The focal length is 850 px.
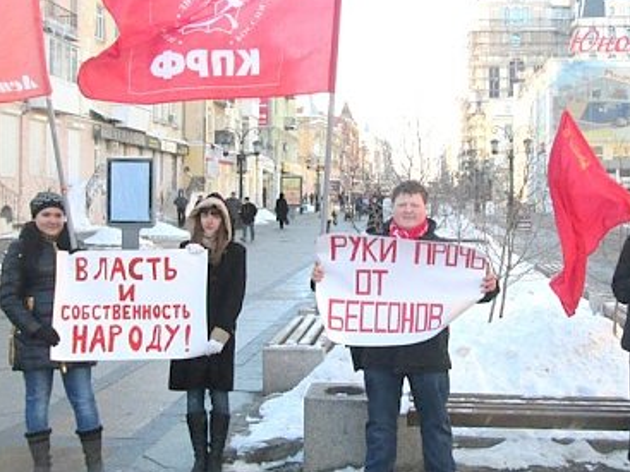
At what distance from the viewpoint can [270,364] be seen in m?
7.75

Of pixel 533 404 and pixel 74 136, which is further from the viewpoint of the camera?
pixel 74 136

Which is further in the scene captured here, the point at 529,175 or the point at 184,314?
the point at 529,175

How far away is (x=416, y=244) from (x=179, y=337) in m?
1.57

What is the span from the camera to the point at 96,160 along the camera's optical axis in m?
46.5

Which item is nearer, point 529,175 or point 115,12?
point 115,12

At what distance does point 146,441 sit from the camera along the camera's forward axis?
6.36 metres

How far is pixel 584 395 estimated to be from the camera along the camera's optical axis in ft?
19.8

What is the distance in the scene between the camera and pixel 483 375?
6.48m

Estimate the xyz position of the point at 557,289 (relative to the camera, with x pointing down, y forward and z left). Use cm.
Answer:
(32, 502, -144)

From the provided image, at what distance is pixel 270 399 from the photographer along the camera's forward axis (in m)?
7.29

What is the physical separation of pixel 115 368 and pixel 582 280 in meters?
5.68

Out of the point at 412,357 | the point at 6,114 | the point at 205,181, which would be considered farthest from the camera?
the point at 205,181

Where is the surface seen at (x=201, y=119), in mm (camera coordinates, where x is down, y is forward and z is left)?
(-8548, 63170, 8270)

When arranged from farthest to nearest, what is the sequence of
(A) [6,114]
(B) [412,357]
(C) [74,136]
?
(C) [74,136], (A) [6,114], (B) [412,357]

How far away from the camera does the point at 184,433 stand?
21.5 ft

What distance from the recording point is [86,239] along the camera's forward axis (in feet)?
89.6

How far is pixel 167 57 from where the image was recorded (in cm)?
563

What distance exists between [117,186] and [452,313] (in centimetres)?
668

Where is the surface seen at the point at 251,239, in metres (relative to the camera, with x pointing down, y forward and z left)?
(0.13, 33.34, 2.45)

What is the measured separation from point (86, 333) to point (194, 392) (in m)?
0.75

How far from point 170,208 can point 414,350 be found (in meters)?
51.4

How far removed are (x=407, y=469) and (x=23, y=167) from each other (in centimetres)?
3544
